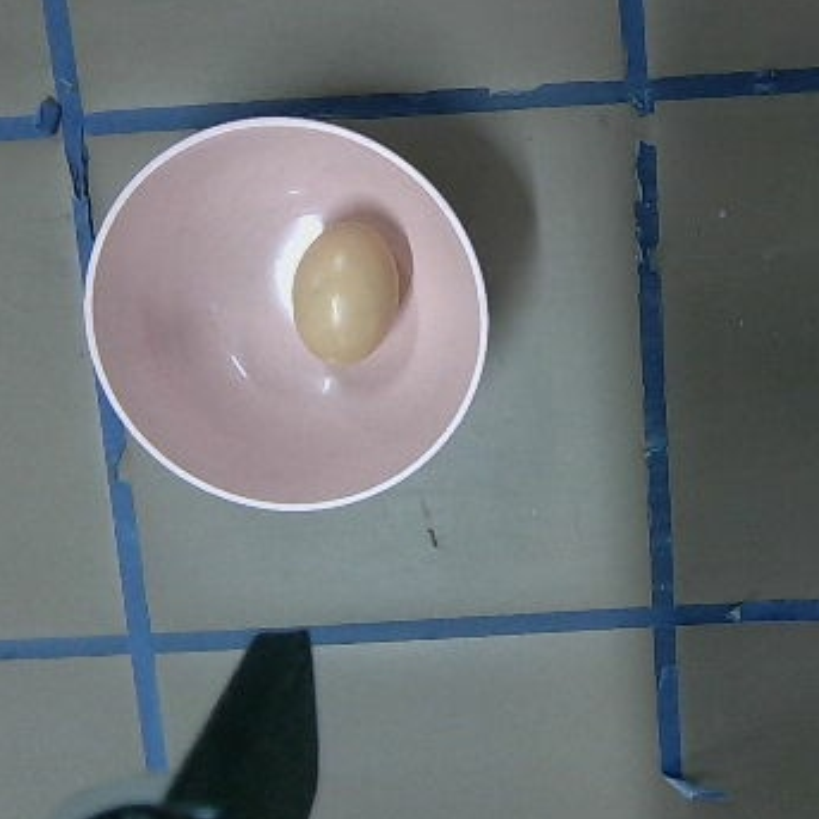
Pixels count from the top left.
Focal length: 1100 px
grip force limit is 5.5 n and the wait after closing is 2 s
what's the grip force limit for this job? 5.5 n
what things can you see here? a pink bowl, an egg-shaped object, blue tape, a dark gripper finger
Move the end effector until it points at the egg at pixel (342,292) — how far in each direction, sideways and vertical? left: 3.9 inches and up: 0.6 inches
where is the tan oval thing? inside the pink bowl
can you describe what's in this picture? a pink bowl with a white rim holds a smooth tan egg-shaped object on a grayish surface marked with a grid of blue tape, with a dark gripper finger at the bottom.
